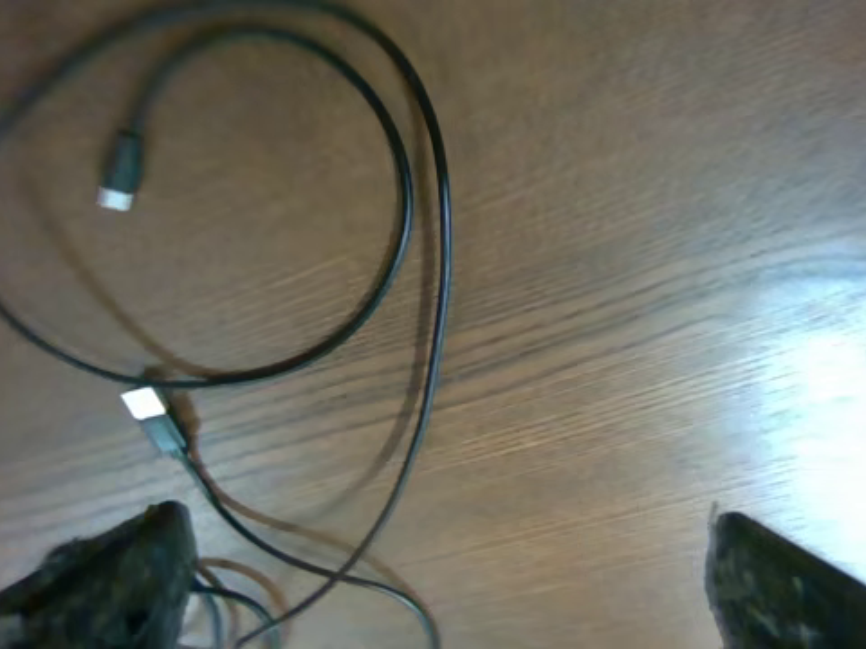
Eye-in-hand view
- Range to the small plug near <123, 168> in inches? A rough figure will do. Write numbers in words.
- Eight inches
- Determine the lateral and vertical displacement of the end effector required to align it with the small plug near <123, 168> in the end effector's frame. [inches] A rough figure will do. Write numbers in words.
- Left by five inches; up by one inch
